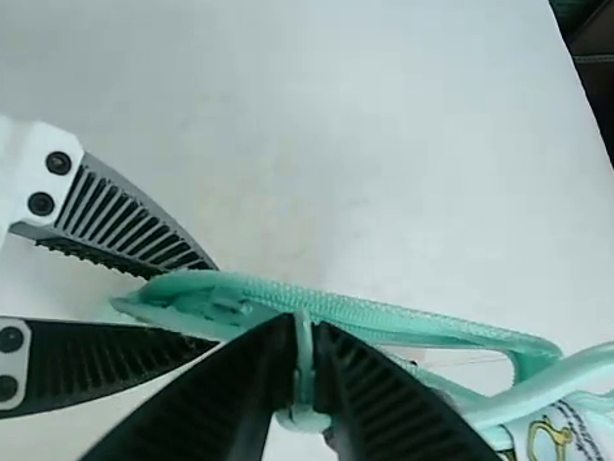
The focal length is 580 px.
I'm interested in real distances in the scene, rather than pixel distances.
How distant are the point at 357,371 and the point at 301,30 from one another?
386mm

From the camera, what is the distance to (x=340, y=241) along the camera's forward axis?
0.411 meters

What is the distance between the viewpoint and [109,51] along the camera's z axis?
0.395m

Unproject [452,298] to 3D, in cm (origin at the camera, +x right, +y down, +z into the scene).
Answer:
(10.7, 5.1, 42.8)

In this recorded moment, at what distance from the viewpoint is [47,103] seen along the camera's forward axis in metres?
0.370

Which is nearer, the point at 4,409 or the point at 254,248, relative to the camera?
the point at 4,409

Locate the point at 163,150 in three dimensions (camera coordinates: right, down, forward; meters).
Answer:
(-0.093, -0.052, 0.386)

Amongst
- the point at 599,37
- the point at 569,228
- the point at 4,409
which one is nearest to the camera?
the point at 4,409

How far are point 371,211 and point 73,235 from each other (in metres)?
0.274

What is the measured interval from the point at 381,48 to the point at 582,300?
0.861ft

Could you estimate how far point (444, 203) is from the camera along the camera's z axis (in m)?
0.453

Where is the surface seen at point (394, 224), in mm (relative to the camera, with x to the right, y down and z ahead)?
(65, -4, 431)

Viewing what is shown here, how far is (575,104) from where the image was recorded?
1.770 feet

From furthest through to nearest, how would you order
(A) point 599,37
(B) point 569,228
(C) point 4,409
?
1. (A) point 599,37
2. (B) point 569,228
3. (C) point 4,409

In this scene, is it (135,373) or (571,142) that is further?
(571,142)

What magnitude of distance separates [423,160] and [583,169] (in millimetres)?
166

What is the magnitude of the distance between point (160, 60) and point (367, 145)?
0.520 feet

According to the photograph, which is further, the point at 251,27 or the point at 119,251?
the point at 251,27

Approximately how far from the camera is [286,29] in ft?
1.481

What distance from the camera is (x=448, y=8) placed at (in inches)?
20.46

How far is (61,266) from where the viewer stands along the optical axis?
35.0 cm

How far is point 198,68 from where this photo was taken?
41.4cm

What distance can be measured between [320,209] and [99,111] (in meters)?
0.157
